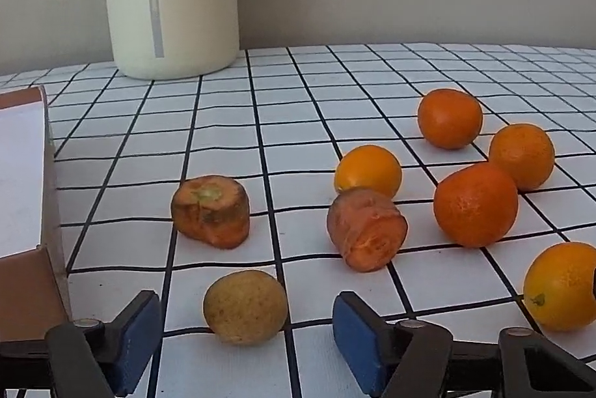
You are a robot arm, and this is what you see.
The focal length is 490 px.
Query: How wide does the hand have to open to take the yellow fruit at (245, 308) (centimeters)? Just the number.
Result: 2.9
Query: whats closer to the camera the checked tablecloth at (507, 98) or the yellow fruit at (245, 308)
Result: yellow fruit
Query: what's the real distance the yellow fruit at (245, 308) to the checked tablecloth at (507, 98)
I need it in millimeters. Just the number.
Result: 337
